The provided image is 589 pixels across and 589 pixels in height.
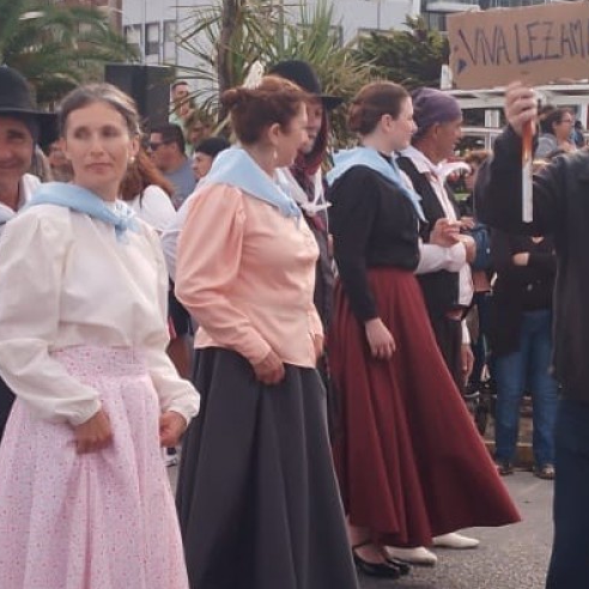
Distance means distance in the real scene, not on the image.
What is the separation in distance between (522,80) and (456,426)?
2107 millimetres

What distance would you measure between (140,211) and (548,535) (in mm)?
3138

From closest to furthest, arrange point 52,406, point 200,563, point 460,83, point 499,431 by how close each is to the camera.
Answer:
point 52,406
point 200,563
point 460,83
point 499,431

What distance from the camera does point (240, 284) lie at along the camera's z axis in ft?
17.6

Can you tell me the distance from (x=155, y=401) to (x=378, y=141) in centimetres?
258

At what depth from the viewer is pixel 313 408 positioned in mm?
5438

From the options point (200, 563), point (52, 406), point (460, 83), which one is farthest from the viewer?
point (460, 83)

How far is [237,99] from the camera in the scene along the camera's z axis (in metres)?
5.46

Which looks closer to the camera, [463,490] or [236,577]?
[236,577]

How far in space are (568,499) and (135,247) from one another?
5.21 ft

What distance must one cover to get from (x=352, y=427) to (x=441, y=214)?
1.17m

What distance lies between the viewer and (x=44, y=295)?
13.4 ft

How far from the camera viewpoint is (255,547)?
5.26m

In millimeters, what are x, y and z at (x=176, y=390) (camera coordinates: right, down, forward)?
(-359, 293, 4442)

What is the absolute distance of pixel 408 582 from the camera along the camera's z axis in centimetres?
649

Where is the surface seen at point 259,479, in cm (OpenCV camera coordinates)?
(-13, 67, 527)

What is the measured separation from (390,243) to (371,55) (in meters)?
11.6

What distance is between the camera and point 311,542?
5.37 metres

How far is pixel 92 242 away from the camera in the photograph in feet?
13.8

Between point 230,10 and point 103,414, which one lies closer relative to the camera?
point 103,414

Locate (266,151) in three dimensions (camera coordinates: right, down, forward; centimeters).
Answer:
(-10, -53, 542)

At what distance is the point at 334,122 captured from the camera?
12940mm
